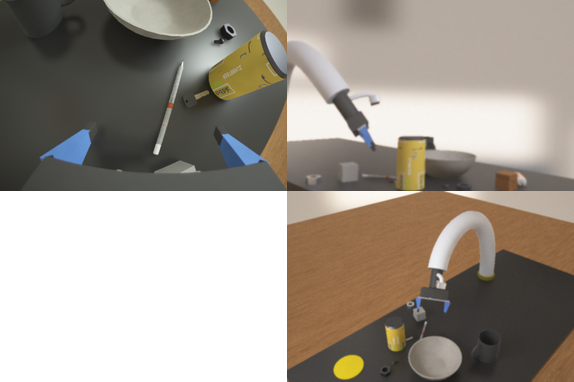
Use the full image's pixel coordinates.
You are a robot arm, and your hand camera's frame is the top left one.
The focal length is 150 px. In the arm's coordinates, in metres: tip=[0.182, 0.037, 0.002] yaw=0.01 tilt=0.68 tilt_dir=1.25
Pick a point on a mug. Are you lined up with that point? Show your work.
Mug: pixel (39, 2)
Spot straight below the gripper: (140, 131)
Offset right in the image ~ -0.158 m
Offset up in the image ~ 0.138 m
Image right, in the arm's axes = (cos(yaw), sin(yaw)) = (cos(0.01), sin(0.01)) = (1.000, 0.010)
Image up, in the arm's axes = (-sin(yaw), cos(yaw)) = (-0.010, 1.000)
Move = offset right * image right + offset up * image up = -0.158 * (1.000, 0.010) + 0.138 * (-0.010, 1.000) = (-0.159, 0.136) m
Goal = tip + move = (0.182, 0.037) + (-0.159, 0.136) = (0.023, 0.173) m
Length of the move = sqrt((-0.159)**2 + 0.136**2) = 0.209 m
Lined up (within 0.02 m)? 0.209 >= 0.02, so no
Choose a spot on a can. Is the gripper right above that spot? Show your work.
Can: pixel (250, 67)
Spot straight below the gripper: (140, 131)
Offset right in the image ~ 0.111 m
Offset up in the image ~ 0.071 m
Image right, in the arm's axes = (cos(yaw), sin(yaw)) = (cos(0.01), sin(0.01)) = (1.000, 0.010)
Image up, in the arm's axes = (-sin(yaw), cos(yaw)) = (-0.010, 1.000)
Move = offset right * image right + offset up * image up = 0.111 * (1.000, 0.010) + 0.071 * (-0.010, 1.000) = (0.110, 0.072) m
Goal = tip + move = (0.182, 0.037) + (0.110, 0.072) = (0.292, 0.109) m
Length of the move = sqrt(0.110**2 + 0.072**2) = 0.131 m
Lined up (within 0.02 m)? 0.131 >= 0.02, so no
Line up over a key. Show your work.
Key: pixel (193, 98)
Spot straight below the gripper: (140, 131)
Offset right in the image ~ 0.075 m
Offset up in the image ~ 0.049 m
Image right, in the arm's axes = (cos(yaw), sin(yaw)) = (cos(0.01), sin(0.01)) = (1.000, 0.010)
Image up, in the arm's axes = (-sin(yaw), cos(yaw)) = (-0.010, 1.000)
Move = offset right * image right + offset up * image up = 0.075 * (1.000, 0.010) + 0.049 * (-0.010, 1.000) = (0.075, 0.050) m
Goal = tip + move = (0.182, 0.037) + (0.075, 0.050) = (0.257, 0.087) m
Length of the move = sqrt(0.075**2 + 0.050**2) = 0.090 m
Already lined up (within 0.02 m)? 0.090 >= 0.02, so no
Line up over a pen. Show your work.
Pen: pixel (168, 110)
Spot straight below the gripper: (140, 131)
Offset right in the image ~ 0.036 m
Offset up in the image ~ 0.029 m
Image right, in the arm's axes = (cos(yaw), sin(yaw)) = (cos(0.01), sin(0.01)) = (1.000, 0.010)
Image up, in the arm's axes = (-sin(yaw), cos(yaw)) = (-0.010, 1.000)
Move = offset right * image right + offset up * image up = 0.036 * (1.000, 0.010) + 0.029 * (-0.010, 1.000) = (0.036, 0.029) m
Goal = tip + move = (0.182, 0.037) + (0.036, 0.029) = (0.218, 0.066) m
Length of the move = sqrt(0.036**2 + 0.029**2) = 0.046 m
Already lined up (within 0.02 m)? 0.046 >= 0.02, so no
